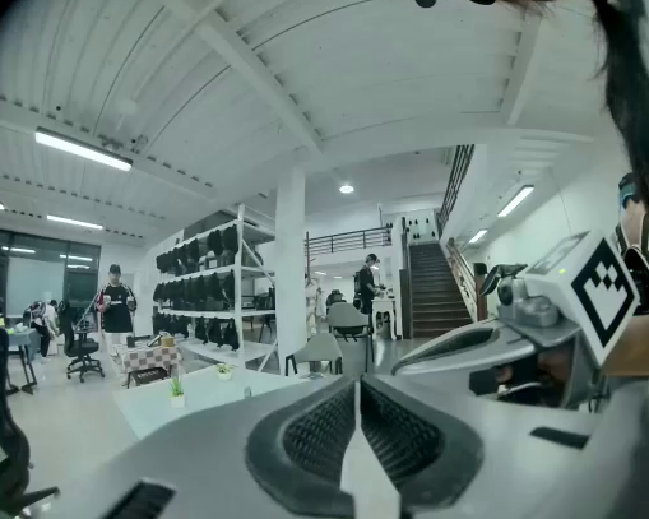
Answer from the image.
(1) How far does the spot at (287,133) lie from the point of view of this shot? Answer in m.
Solution: Approx. 2.06 meters
(2) Depth reading at the spot at (421,121)? Answer in m.
Solution: Approx. 1.69 meters
(3) Which is nearer to us in this shot, the spot at (278,348) or the spot at (255,158)?
Solution: The spot at (278,348)
